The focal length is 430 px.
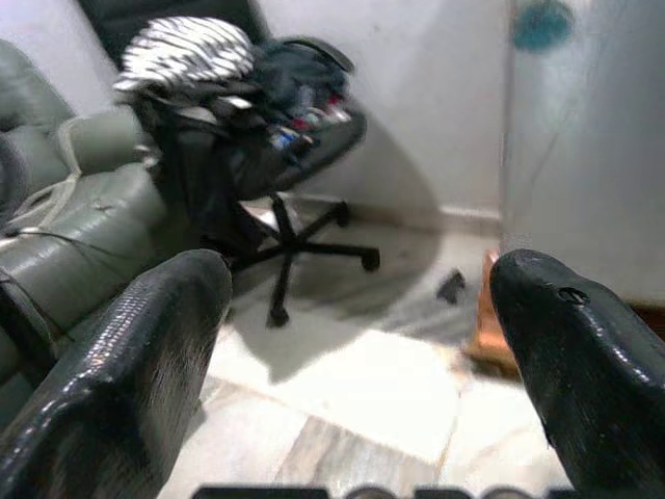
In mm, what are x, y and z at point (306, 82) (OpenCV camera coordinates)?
(-78, -414, 1051)

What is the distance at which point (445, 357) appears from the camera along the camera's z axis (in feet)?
3.30

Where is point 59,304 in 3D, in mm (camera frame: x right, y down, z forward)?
(-640, 126, 967)

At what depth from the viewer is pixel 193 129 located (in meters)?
0.88

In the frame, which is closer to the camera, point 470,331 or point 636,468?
point 636,468

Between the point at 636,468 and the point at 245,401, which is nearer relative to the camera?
the point at 636,468

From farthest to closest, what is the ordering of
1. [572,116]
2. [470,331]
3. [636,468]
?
[470,331] → [572,116] → [636,468]

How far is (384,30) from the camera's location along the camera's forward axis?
1123mm

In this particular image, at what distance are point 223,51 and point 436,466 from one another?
102.0cm

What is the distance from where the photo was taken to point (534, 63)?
600 mm

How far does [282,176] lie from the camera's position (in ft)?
3.12

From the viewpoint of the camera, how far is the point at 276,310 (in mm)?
1163

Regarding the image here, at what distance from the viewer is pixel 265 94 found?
3.306ft

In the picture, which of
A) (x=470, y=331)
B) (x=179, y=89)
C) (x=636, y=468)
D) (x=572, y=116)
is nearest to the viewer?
(x=636, y=468)

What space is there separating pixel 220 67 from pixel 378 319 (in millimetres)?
741

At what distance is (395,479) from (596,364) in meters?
0.86

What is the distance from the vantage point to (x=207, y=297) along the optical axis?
0.09 meters

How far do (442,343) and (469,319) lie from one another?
0.11 m

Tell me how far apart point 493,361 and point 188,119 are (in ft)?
2.76

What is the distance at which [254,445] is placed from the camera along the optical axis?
914 mm

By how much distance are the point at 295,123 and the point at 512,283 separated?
1.02m

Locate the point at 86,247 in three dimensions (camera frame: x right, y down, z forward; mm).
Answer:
(-609, -3, 1020)

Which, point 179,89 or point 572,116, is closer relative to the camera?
point 572,116
